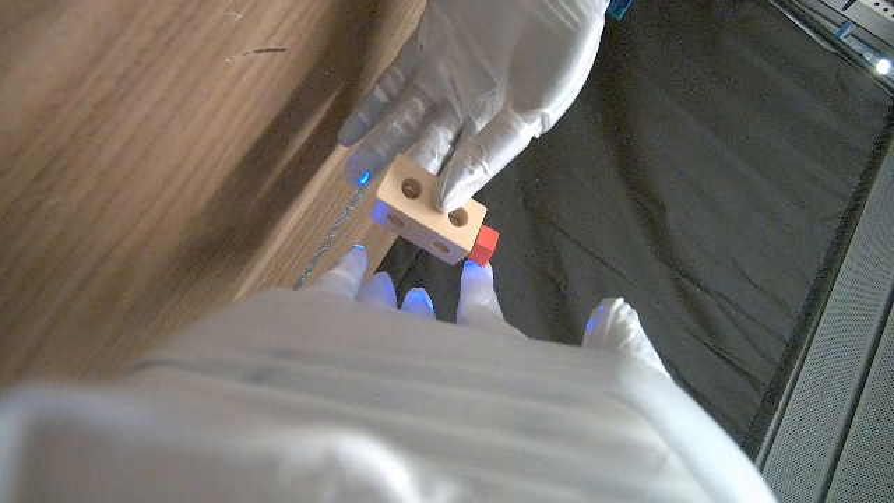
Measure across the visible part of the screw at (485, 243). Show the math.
Actual span ≈ 2.1 cm
Opposite edges: (477, 262), (492, 229)
Span in pixels = √((492 − 477)² + (262 − 229)²) = 36 px
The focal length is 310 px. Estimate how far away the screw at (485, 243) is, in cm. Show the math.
Depth = focal length × actual span / span in pixels = 310 × 2.1 / 36 = 18.1 cm
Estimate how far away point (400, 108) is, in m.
0.216
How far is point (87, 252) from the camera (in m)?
0.144
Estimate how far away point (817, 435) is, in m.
1.077
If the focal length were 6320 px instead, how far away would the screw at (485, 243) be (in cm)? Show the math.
Depth = focal length × actual span / span in pixels = 6320 × 2.1 / 36 = 368.7 cm
